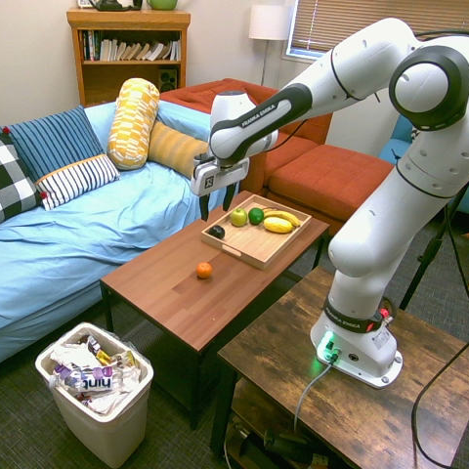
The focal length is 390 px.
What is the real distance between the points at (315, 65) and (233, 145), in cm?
21.7
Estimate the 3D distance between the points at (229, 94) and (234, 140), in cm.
15.7
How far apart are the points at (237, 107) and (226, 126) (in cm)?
11.0
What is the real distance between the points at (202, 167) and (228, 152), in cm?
15.0
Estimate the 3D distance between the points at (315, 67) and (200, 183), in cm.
38.4
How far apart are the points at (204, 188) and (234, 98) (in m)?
0.235
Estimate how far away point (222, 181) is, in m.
1.059
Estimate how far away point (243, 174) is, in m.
1.113
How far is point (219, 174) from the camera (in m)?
1.041
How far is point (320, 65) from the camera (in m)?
0.716
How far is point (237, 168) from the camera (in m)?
1.085
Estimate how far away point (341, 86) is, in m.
0.702
